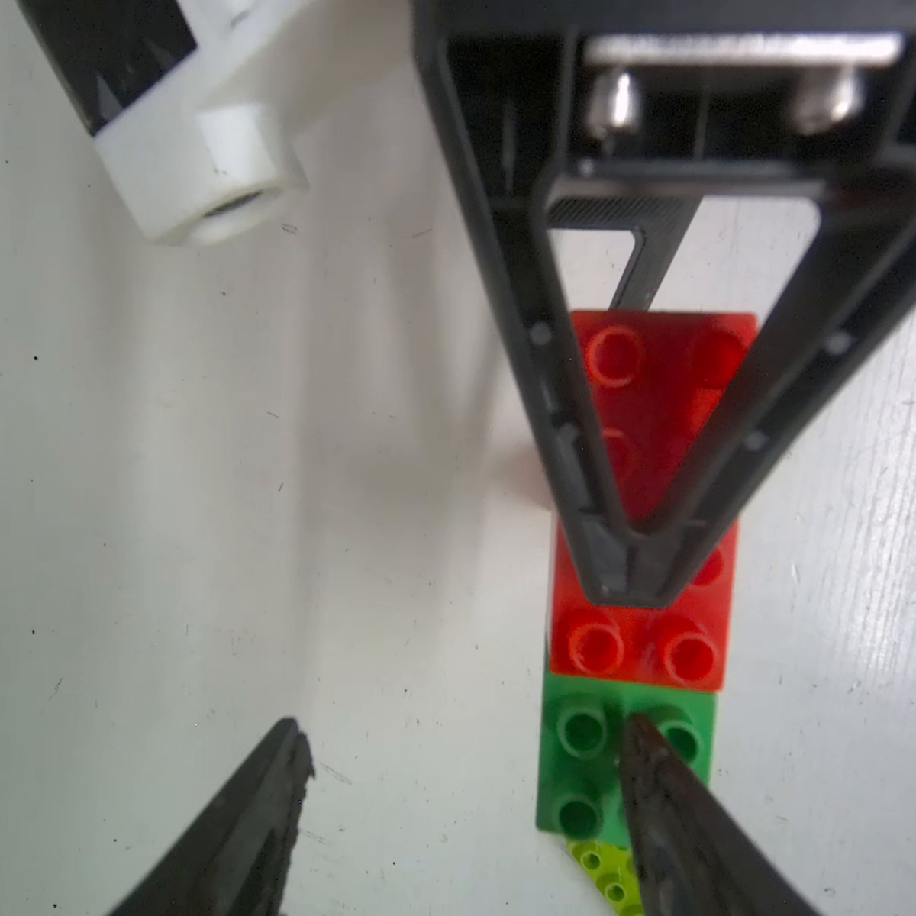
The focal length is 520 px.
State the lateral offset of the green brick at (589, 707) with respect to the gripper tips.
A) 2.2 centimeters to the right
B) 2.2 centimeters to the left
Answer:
A
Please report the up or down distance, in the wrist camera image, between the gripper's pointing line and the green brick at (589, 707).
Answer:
0.6 centimeters up
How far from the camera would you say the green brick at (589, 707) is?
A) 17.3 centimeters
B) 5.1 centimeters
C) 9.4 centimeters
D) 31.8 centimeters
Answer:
C
